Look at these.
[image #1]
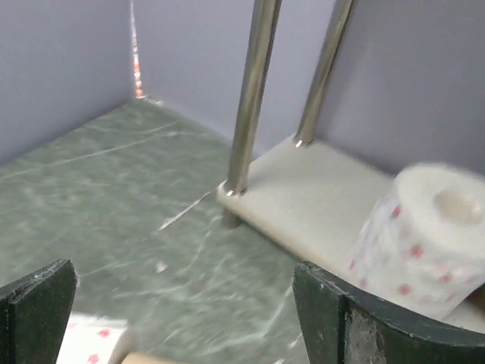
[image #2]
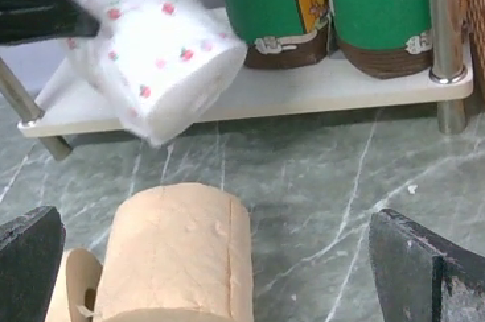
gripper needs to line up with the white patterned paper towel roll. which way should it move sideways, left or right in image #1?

right

